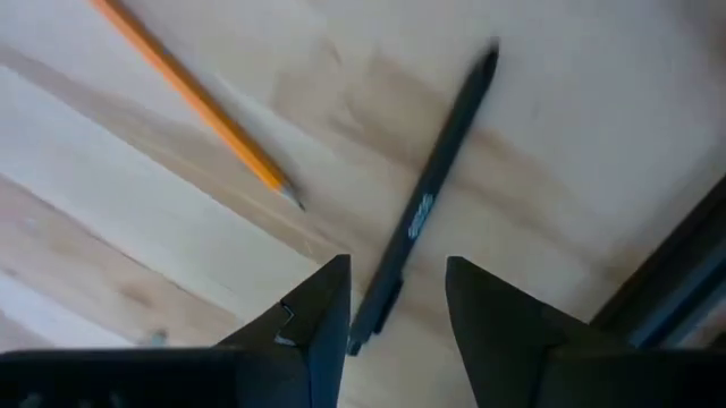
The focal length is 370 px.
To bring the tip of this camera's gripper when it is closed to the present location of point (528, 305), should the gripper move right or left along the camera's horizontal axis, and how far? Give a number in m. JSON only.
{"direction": "right", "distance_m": 0.022}

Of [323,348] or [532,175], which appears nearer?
[323,348]

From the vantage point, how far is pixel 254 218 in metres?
0.159

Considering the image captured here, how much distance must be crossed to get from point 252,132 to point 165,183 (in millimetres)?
45

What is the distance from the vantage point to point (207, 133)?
15.1cm

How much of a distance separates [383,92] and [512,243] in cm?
8.6

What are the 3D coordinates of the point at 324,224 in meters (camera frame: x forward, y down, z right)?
(0.160, 0.008, -0.018)

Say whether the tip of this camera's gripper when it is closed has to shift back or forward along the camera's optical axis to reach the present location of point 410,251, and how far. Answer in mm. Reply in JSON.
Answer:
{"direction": "forward", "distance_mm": 53}

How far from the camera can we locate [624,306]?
6.41 inches

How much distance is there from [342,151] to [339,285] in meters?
0.080

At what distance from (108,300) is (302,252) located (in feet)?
0.311

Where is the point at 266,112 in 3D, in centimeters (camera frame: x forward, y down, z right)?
(14.8, -3.8, -4.1)

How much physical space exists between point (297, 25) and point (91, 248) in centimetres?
13.3

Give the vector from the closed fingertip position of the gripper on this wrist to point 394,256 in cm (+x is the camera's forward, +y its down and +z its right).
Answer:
(5.3, 0.3, 0.2)

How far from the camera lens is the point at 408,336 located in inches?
6.81

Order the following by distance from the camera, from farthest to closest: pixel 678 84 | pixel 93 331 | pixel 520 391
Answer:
pixel 93 331 > pixel 678 84 > pixel 520 391

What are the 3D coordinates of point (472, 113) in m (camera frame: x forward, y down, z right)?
(0.147, -0.038, 0.043)

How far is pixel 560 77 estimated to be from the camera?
0.145 m

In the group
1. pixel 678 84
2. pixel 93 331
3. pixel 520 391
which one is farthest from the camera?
pixel 93 331

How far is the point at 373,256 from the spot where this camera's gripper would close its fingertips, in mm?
54

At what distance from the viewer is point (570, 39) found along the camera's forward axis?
14.1 centimetres

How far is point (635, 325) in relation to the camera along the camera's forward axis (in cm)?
15.7

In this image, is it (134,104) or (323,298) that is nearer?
(323,298)

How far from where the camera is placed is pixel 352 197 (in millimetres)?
157

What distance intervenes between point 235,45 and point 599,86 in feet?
0.476

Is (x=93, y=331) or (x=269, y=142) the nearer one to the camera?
(x=269, y=142)

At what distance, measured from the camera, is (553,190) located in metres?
0.156
